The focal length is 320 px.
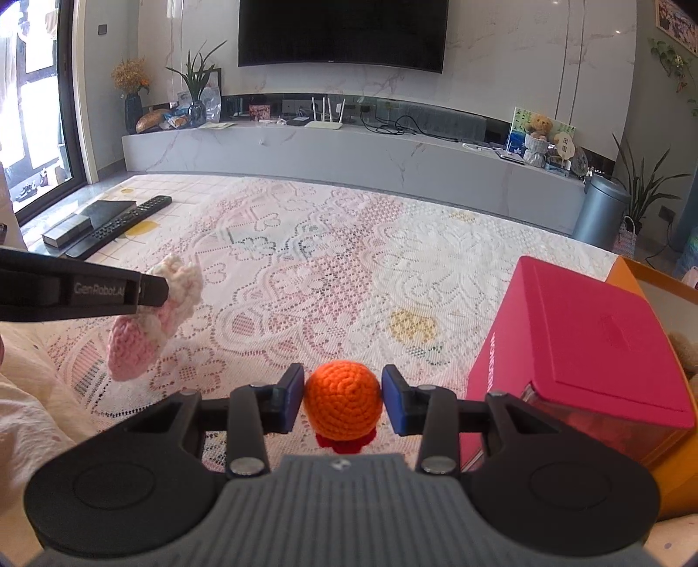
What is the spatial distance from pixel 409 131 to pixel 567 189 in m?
0.92

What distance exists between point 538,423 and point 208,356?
0.842 ft

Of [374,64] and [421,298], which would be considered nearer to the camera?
[421,298]

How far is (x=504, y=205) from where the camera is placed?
5.043 feet

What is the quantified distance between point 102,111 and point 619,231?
137.24 inches

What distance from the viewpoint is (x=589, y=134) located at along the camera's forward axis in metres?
1.32

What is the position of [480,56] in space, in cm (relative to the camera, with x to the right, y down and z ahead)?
(71.3, -125.8, 128.5)

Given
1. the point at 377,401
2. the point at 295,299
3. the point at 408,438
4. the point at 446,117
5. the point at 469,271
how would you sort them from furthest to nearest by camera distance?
the point at 446,117, the point at 469,271, the point at 295,299, the point at 408,438, the point at 377,401

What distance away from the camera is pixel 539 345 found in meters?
0.13

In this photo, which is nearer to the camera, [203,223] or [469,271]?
[469,271]

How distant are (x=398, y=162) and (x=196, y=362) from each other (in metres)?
1.56

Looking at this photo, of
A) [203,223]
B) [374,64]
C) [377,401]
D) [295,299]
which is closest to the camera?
[377,401]

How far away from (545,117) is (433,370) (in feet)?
5.95

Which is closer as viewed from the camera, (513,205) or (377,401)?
(377,401)

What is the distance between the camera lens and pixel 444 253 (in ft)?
1.36

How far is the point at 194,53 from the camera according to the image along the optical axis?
5.155ft

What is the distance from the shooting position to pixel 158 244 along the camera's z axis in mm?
402

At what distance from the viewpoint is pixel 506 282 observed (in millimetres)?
372

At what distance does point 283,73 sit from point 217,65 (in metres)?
0.50

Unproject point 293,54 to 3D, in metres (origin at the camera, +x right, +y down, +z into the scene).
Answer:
(-0.293, -1.335, 1.453)

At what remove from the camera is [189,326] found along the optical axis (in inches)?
11.27

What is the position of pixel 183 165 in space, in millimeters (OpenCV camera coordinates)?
(-1082, -857, 1864)

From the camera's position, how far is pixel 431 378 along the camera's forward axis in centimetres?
25.8
